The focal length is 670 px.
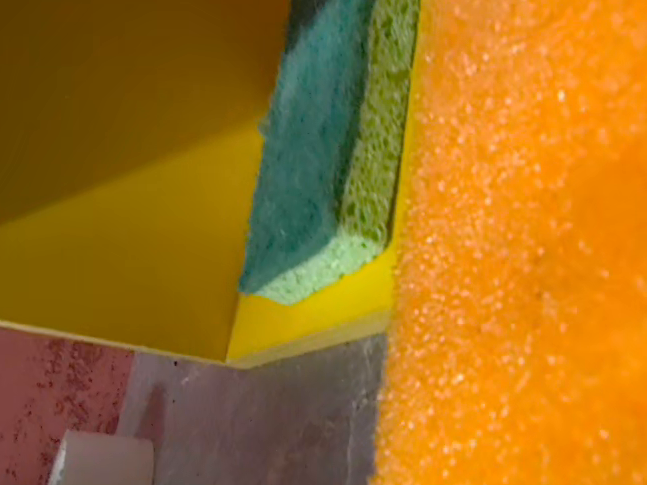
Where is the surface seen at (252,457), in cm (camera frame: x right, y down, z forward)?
(-2.4, 7.8, 27.4)

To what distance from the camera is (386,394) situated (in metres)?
0.116

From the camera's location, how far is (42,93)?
0.294m

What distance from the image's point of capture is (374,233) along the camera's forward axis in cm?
17.3

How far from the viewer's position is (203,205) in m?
0.308

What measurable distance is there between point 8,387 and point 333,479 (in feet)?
1.699

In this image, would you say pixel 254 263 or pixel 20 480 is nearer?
pixel 254 263

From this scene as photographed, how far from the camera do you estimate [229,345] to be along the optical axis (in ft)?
0.982

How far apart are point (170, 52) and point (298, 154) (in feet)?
0.441

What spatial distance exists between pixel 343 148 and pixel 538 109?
8.2cm

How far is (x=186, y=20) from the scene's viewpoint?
1.043 ft

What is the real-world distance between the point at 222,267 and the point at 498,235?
0.720 ft

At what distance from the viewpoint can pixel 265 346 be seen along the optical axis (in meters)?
0.253

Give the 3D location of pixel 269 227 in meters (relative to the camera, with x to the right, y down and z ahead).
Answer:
(-0.013, -0.004, 0.211)

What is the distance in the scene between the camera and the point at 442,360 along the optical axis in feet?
0.337

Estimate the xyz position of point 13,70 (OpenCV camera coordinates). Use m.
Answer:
(-0.109, -0.059, 0.292)

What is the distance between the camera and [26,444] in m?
0.642

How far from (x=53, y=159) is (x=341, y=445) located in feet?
0.528

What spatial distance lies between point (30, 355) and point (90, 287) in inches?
16.17
